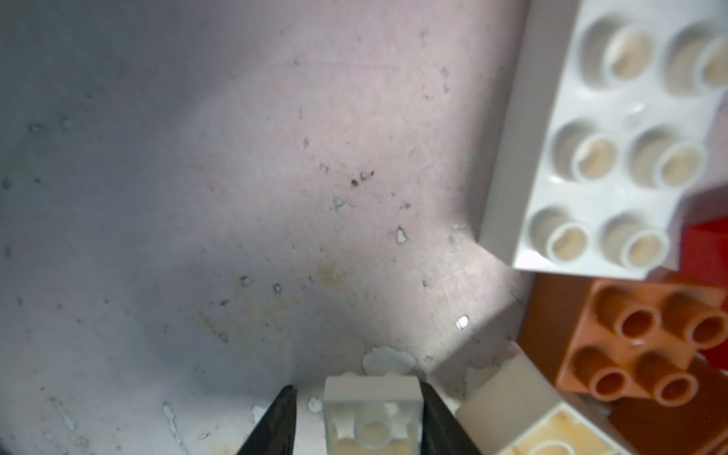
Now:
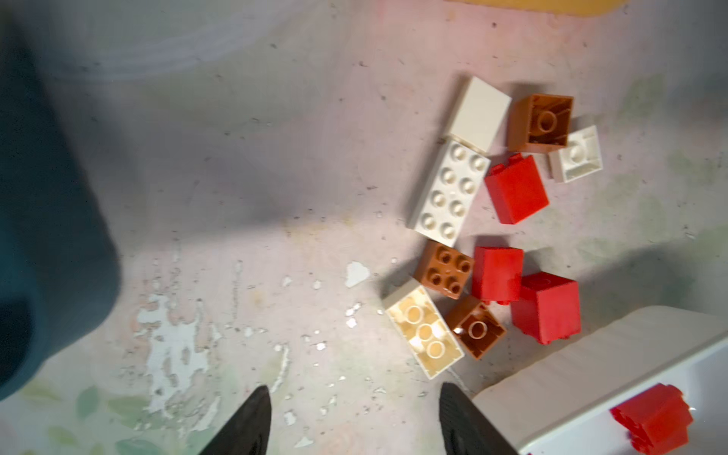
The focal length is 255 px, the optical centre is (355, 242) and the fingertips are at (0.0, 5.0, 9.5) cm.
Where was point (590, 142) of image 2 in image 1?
out of view
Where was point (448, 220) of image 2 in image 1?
[628, 205]
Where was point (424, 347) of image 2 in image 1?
out of view
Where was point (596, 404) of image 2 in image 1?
out of view
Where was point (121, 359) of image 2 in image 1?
out of view
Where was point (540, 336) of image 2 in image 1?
out of view
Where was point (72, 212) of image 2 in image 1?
out of view
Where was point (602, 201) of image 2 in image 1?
out of view
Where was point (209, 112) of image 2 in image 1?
out of view
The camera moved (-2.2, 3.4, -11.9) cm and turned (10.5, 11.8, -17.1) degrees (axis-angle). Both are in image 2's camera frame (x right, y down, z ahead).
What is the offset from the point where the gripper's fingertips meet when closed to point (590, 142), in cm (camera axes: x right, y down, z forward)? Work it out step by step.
In image 1: out of view, so can't triangulate
Depth by eye ≈ 19.7 cm
Right of the camera ≈ 18.2 cm
Down from the camera ≈ -7.3 cm
From the fingertips = (right, down, depth) − fingertips = (18.2, -7.3, 19.7) − (0.0, 5.0, 9.5) = (18.2, -12.3, 10.2) cm
Is that point where the fingertips would close? no
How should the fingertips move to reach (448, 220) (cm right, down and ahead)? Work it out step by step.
In image 1: (628, 205)
Lens distortion: small
Corrected for the turn = (628, 205) rotated by (-10.5, -11.8, 17.1) degrees = (531, 316)
Shift in y = 316 − 220 = 96 px
Pixels from centre = 316 − 242 = 74 px
Depth = (focal length × move down − pixels from centre × move ahead) ÷ shift = (255 × 3.4 − 74 × (-11.9)) ÷ 96 = (867 − (-880.6)) ÷ 96 = 1747.6 ÷ 96 = 18.2 cm
Right of the camera = (x − centre x) × depth ÷ focal length = (448 − 355) × 18.2 ÷ 255 = 6.6 cm
Down from the camera = (y − centre y) × depth ÷ focal length = (220 − 242) × 18.2 ÷ 255 = -1.6 cm
From the fingertips = (right, down, depth) − fingertips = (6.6, -1.6, 18.2) − (0.0, 5.0, 9.5) = (6.6, -6.6, 8.7) cm
Is that point where the fingertips would close? no
